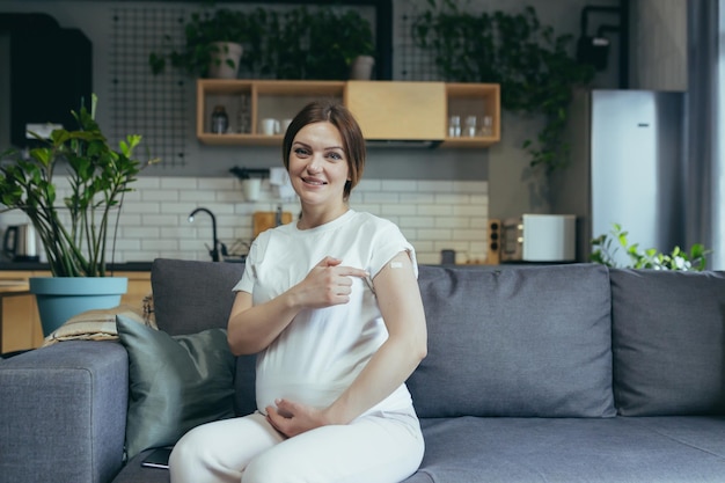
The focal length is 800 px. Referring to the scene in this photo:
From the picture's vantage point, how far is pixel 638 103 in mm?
4676

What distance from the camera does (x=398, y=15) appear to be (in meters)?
5.52

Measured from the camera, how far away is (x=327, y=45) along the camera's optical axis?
208 inches

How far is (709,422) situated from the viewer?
2.15m

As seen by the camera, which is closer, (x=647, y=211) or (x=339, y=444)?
(x=339, y=444)

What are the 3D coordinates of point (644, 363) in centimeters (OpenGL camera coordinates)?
(79, -34, -225)

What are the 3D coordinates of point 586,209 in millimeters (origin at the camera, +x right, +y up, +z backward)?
(1327, 192, -4734)

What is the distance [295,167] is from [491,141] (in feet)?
11.6

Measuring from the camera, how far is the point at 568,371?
7.20 feet

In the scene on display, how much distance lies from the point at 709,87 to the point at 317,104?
3021 millimetres

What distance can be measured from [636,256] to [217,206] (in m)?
2.99

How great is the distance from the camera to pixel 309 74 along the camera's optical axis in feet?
17.4

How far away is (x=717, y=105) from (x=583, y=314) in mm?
2390

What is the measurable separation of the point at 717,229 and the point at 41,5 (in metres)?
4.43

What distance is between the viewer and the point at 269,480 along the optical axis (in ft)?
4.73

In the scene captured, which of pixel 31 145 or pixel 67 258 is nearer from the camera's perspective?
pixel 67 258

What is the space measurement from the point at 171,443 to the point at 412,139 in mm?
3466

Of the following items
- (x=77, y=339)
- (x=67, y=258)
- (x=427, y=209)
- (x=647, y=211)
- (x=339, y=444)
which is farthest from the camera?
(x=427, y=209)

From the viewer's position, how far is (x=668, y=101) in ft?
15.4

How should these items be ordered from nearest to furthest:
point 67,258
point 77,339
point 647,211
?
point 77,339 → point 67,258 → point 647,211

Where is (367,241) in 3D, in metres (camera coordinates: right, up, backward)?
(0.01, 0.00, -1.80)

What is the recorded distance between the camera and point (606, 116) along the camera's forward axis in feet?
15.4

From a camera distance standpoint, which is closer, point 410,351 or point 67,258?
point 410,351
